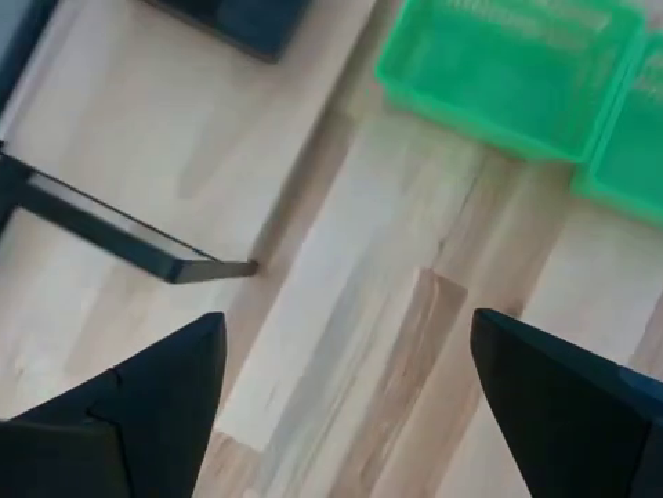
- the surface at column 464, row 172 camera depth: 0.36 m.
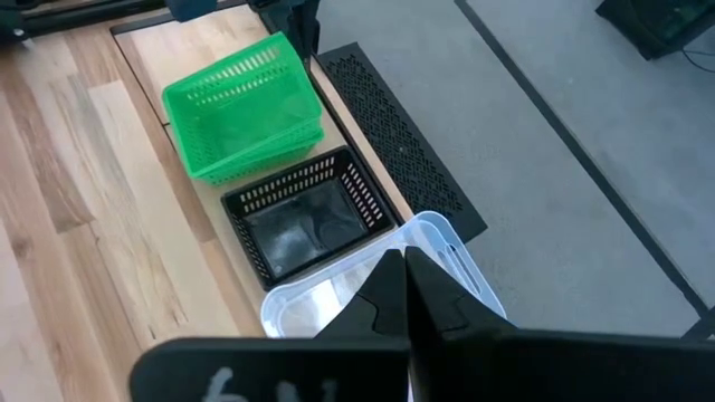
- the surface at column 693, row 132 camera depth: 1.96 m.
